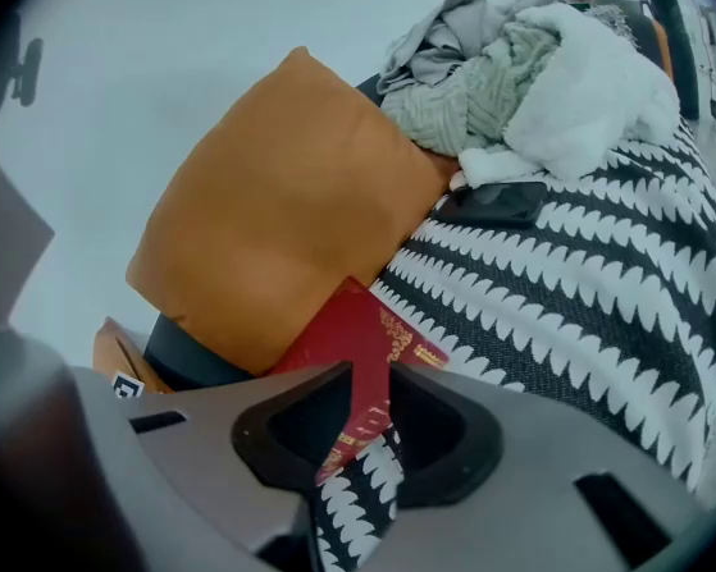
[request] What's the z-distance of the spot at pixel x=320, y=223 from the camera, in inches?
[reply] 10.0
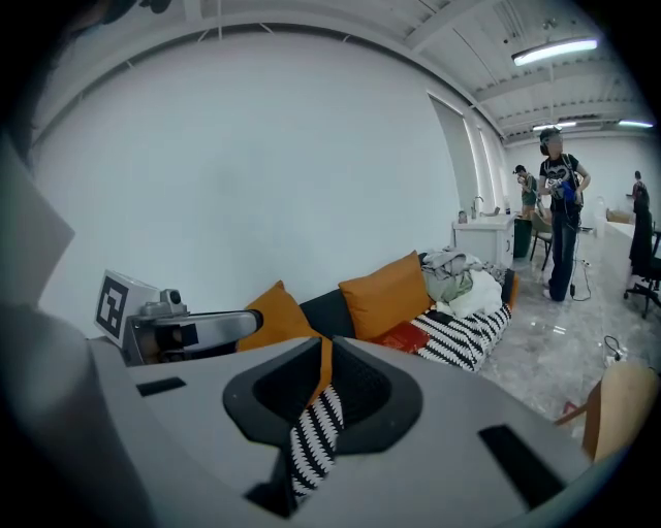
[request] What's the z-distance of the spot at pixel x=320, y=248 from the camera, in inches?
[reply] 33.1
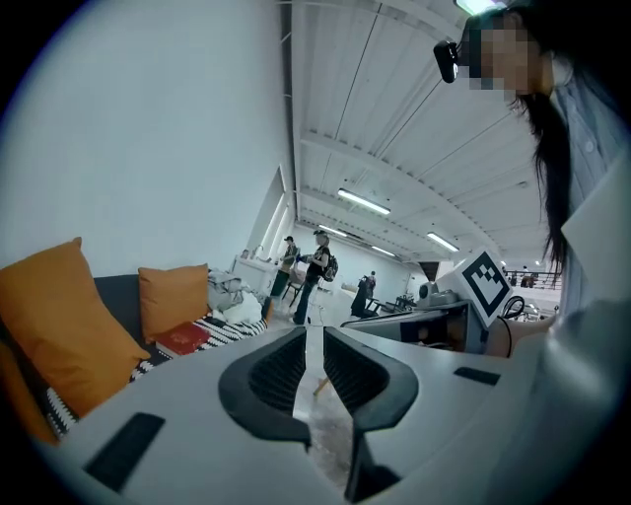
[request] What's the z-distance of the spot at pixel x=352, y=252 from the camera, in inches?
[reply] 174.5
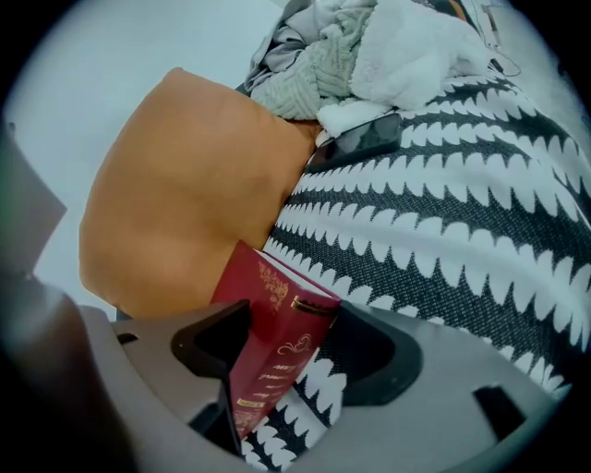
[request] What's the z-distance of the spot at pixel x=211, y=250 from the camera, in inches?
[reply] 7.7
